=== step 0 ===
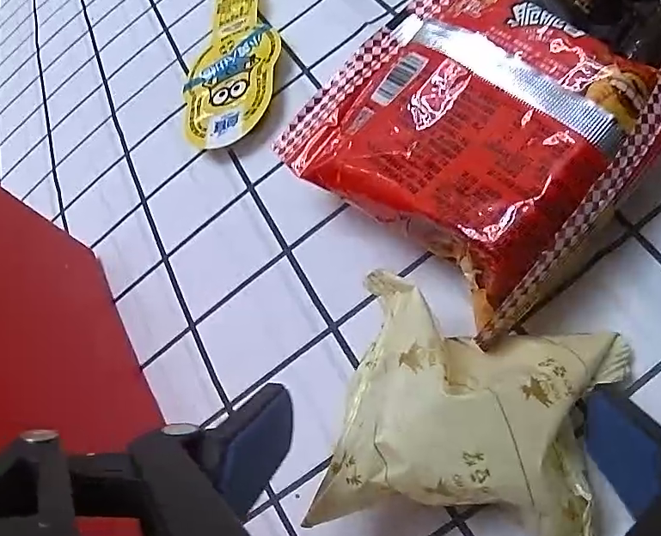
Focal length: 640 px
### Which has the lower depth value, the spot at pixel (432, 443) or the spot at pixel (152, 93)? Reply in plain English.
The spot at pixel (432, 443) and the spot at pixel (152, 93) differ in depth, and the closer of them is the spot at pixel (432, 443).

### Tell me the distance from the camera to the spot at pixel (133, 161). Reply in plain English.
The scene depth at the spot at pixel (133, 161) is 30.0 cm.

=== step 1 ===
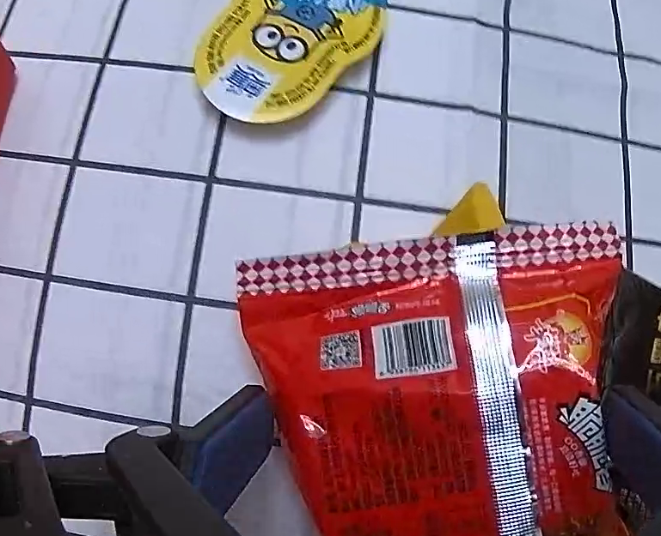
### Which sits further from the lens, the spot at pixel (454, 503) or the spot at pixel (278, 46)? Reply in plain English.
Of the spot at pixel (278, 46) and the spot at pixel (454, 503), the more distant from the viewpoint is the spot at pixel (278, 46).

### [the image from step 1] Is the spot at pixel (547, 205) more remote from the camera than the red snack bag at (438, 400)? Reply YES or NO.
YES

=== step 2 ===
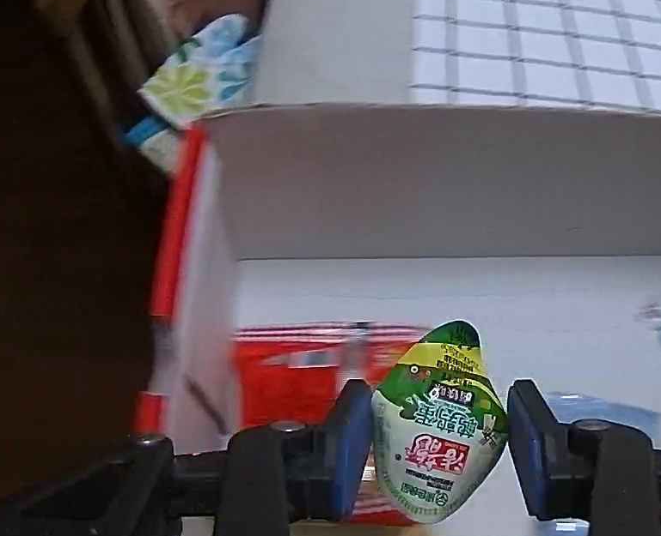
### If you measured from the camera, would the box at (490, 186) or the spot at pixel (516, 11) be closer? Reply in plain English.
Of the box at (490, 186) and the spot at pixel (516, 11), the shallower in depth is the box at (490, 186).

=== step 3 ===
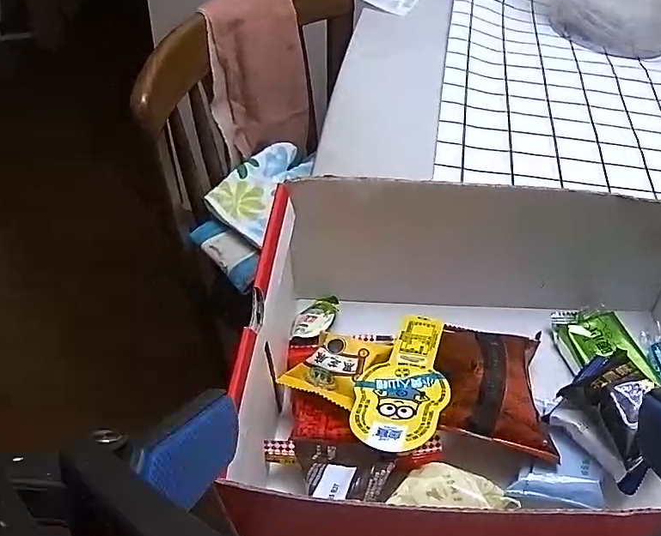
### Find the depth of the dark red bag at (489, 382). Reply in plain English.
The depth of the dark red bag at (489, 382) is 34.5 cm.

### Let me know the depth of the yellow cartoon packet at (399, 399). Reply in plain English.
The z-distance from the camera to the yellow cartoon packet at (399, 399) is 34.0 cm.

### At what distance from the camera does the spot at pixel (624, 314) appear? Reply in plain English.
The spot at pixel (624, 314) has a depth from the camera of 44.2 cm.

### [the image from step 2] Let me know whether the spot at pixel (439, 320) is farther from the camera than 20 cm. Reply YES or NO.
YES

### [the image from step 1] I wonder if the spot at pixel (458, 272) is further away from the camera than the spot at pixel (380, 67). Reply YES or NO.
NO

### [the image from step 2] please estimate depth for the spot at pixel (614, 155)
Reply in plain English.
From where the picture was taken, the spot at pixel (614, 155) is about 26.7 cm away.

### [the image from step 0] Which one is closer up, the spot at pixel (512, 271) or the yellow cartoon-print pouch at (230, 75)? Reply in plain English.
Measured from the camera, the closer of the spot at pixel (512, 271) and the yellow cartoon-print pouch at (230, 75) is the spot at pixel (512, 271).

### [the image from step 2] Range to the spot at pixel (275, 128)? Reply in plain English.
The picture puts the spot at pixel (275, 128) at a depth of 26.4 cm.

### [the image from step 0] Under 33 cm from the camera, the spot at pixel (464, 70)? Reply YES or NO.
YES

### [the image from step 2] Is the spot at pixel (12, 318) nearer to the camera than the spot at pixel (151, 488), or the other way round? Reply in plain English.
Between the spot at pixel (151, 488) and the spot at pixel (12, 318), the lens is nearest to the spot at pixel (151, 488).

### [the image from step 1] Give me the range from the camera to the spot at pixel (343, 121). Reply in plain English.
From where the picture was taken, the spot at pixel (343, 121) is about 20.3 cm away.

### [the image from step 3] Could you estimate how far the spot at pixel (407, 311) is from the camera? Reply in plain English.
The estimated depth of the spot at pixel (407, 311) from the camera is 45.6 cm.

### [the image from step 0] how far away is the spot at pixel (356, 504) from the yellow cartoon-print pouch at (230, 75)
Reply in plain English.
The distance from the yellow cartoon-print pouch at (230, 75) to the spot at pixel (356, 504) is 20.0 cm.

